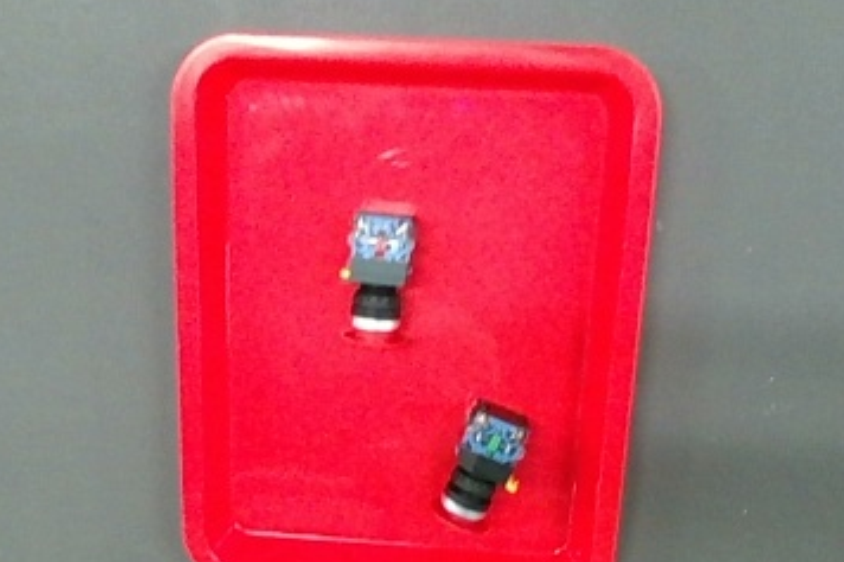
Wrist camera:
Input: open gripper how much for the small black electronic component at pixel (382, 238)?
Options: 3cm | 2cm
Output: 3cm
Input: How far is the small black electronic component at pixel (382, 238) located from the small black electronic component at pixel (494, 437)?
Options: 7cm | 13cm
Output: 13cm
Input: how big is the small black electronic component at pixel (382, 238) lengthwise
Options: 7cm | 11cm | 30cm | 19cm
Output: 7cm
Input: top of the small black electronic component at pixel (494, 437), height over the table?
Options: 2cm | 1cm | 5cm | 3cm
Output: 3cm
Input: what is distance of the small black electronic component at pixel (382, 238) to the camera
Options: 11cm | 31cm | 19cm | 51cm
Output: 51cm
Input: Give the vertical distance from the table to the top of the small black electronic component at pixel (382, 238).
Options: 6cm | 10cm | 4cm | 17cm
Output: 4cm
